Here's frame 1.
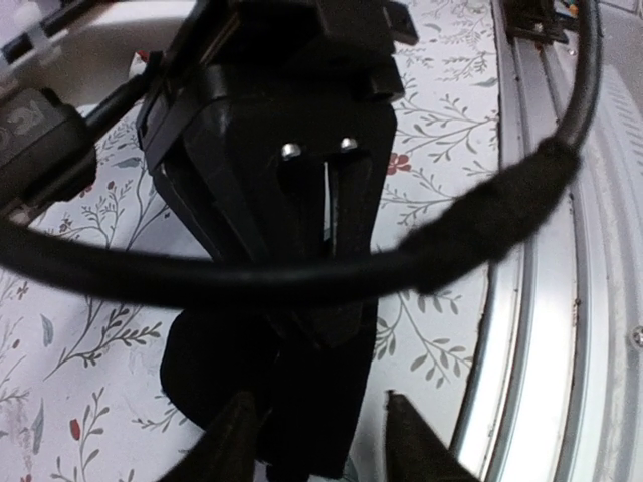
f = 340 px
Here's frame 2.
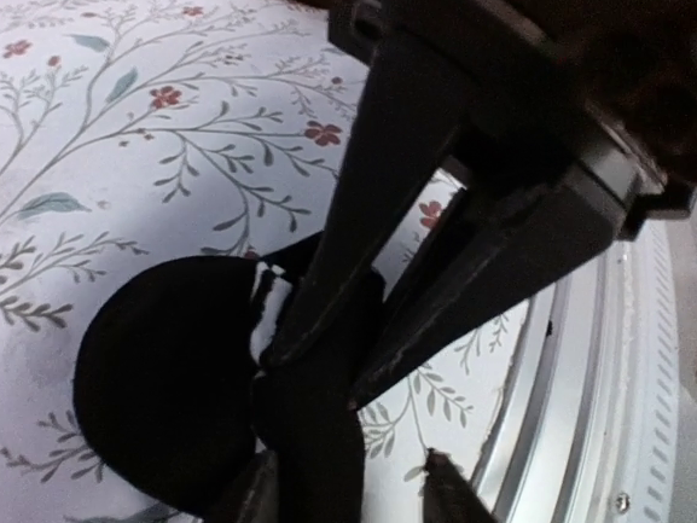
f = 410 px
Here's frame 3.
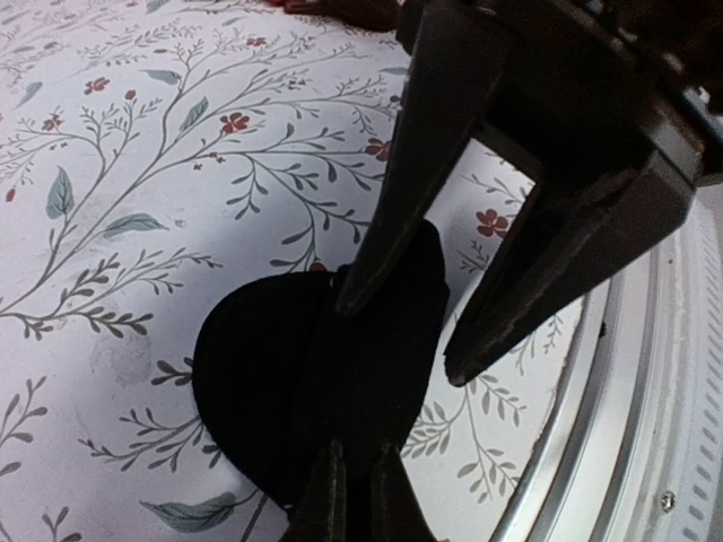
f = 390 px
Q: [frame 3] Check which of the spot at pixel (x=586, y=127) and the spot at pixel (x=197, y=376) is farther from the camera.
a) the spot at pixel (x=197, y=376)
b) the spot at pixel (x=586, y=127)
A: a) the spot at pixel (x=197, y=376)
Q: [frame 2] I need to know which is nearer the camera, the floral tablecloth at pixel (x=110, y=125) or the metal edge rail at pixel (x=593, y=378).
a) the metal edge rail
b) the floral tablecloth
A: b) the floral tablecloth
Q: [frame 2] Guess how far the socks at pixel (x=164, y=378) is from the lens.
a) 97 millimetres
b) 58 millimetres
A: a) 97 millimetres
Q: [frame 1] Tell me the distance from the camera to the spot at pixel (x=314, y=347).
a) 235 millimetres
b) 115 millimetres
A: b) 115 millimetres
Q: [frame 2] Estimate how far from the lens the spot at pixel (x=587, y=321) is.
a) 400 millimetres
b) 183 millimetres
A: b) 183 millimetres
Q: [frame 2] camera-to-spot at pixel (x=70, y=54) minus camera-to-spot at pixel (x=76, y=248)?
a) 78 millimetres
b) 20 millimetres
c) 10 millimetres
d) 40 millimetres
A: d) 40 millimetres
